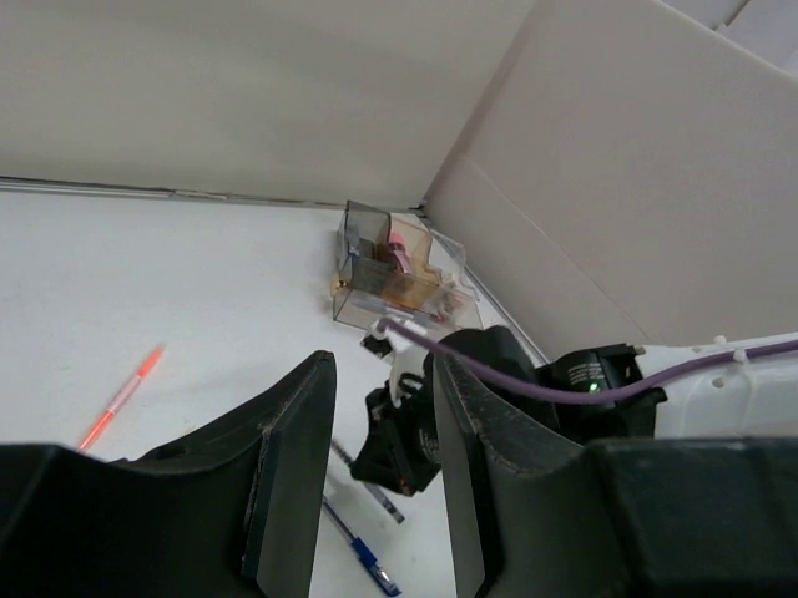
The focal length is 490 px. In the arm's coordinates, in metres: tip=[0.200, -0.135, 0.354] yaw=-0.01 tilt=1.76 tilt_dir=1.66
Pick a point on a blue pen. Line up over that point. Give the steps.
Blue pen: at (367, 557)
Spot straight below the gripper: below the image
Offset right in the image ≈ 0.147 m
Offset up in the image ≈ 0.106 m
Image right, in the arm's axes = (cos(yaw), sin(yaw)) = (cos(-0.01), sin(-0.01)) = (1.000, -0.010)
Image up, in the arm's axes = (-sin(yaw), cos(yaw)) = (0.010, 1.000)
Move = offset right · image right + offset up · image up = 0.147 · (1.000, -0.010) + 0.106 · (0.010, 1.000) = (0.148, 0.105) m
New position = tip + move = (0.200, -0.135) + (0.148, 0.105) = (0.348, -0.030) m
Distance to move = √(0.148² + 0.105²) = 0.181 m
Lined up already (within 0.02 m)? 0.181 ≥ 0.02, so no
